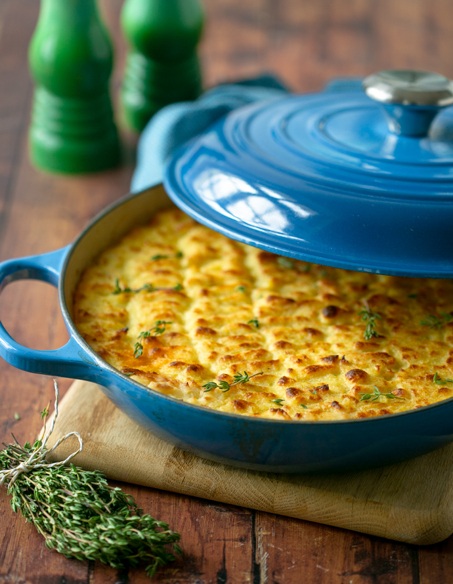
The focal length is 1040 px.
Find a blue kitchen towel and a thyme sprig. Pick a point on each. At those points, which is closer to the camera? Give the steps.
Blue kitchen towel: at (192, 124), depth ≈ 82.7 cm
Thyme sprig: at (141, 289), depth ≈ 64.4 cm
Comparison: 64.4 < 82.7
Closer: thyme sprig
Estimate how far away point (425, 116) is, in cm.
61.7
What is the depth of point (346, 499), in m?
0.564
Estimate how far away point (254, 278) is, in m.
0.662
